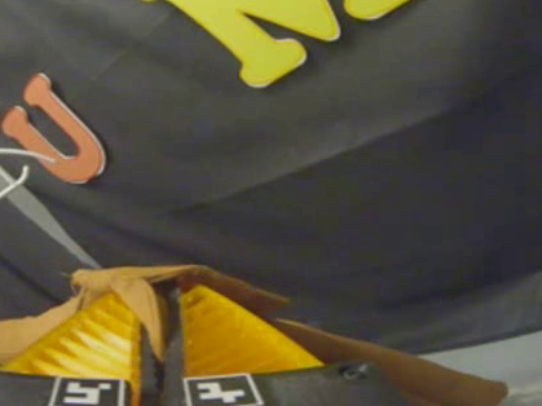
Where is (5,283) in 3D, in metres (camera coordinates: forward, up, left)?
(0.859, -0.274, 0.688)

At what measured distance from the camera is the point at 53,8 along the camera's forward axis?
0.511 m

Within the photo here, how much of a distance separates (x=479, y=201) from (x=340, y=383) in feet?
2.070

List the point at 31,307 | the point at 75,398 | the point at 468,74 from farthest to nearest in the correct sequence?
the point at 31,307 > the point at 468,74 > the point at 75,398

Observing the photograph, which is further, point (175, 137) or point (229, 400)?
point (175, 137)

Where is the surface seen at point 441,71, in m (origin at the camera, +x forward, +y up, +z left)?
(0.456, 0.182, -0.245)

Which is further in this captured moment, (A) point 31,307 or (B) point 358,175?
(A) point 31,307

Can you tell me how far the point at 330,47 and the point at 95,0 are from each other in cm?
37.4

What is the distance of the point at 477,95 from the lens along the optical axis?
456mm

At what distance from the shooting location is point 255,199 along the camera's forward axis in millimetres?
718

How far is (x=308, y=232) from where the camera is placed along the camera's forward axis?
743 millimetres

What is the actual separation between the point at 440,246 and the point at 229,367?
27.41 inches

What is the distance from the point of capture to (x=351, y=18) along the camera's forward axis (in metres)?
0.443

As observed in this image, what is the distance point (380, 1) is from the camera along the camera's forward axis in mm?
407

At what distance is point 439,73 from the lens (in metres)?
0.460

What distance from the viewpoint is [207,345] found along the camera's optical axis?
0.339ft

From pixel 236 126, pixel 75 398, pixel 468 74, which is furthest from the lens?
pixel 236 126

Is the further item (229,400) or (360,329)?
(360,329)

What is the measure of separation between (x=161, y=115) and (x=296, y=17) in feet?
1.017

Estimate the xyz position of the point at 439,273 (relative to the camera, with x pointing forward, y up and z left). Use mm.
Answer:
(747, -173, -369)

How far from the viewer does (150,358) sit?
0.312 feet

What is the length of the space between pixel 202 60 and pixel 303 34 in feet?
0.532

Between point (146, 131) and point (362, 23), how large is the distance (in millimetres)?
434
